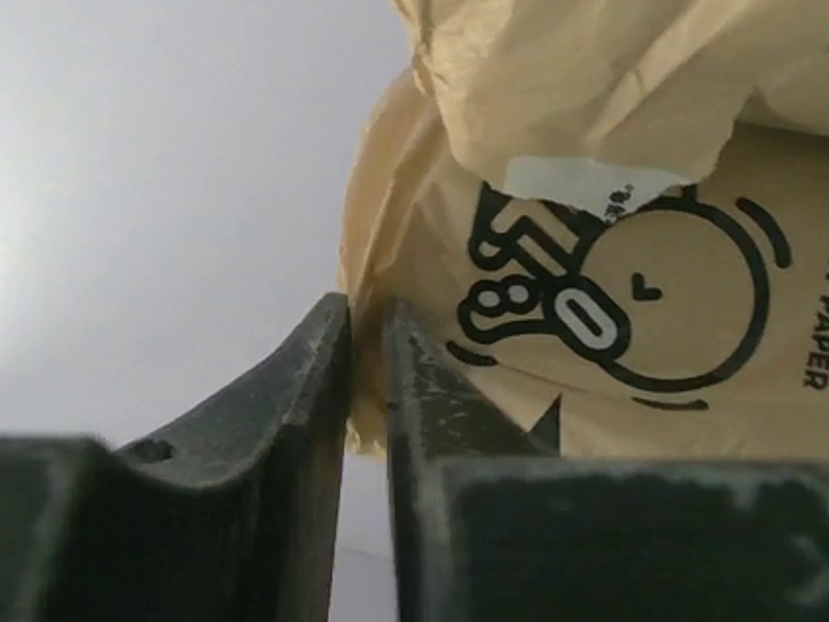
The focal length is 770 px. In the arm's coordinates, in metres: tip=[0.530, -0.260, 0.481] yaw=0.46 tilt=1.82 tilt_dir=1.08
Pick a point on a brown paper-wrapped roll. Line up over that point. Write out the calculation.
Brown paper-wrapped roll: pixel (818, 302)
Where the gripper would land: (407, 314)
Offset right in the image ≈ 0.025 m
Offset up in the image ≈ -0.010 m
Image right, in the arm's axes = (cos(yaw), sin(yaw)) = (cos(0.46), sin(0.46)) = (0.896, 0.444)
Image up, in the arm's axes = (-sin(yaw), cos(yaw)) = (-0.444, 0.896)
Move = offset right × image right + offset up × image up = 0.025 × (0.896, 0.444) + (-0.010) × (-0.444, 0.896) = (0.027, 0.002) m
New position = tip + move = (0.530, -0.260) + (0.027, 0.002) = (0.557, -0.258) m
Length of the move = √(0.027² + 0.002²) = 0.027 m
Lined up before moving (within 0.02 m)? 0.027 ≥ 0.02, so no
